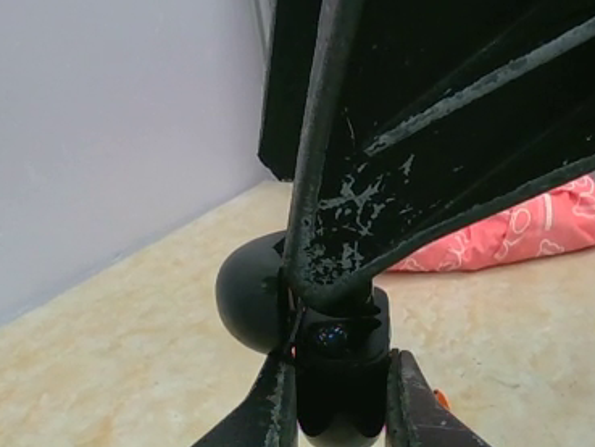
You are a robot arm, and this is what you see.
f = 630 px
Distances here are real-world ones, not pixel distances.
* **distance between the spot at 144,21 and the spot at 545,2:** 77.1 cm
* **distance between the spot at 28,420 and the spot at 492,133:** 51.9 cm
* **distance between the spot at 129,417 and the spot at 273,184:** 54.5 cm
* **the spot at 28,420 vs the spot at 487,0 farther:** the spot at 28,420
* **farther object (the spot at 273,184 | the spot at 129,417):** the spot at 273,184
* **the spot at 545,2 depth:** 10.1 cm
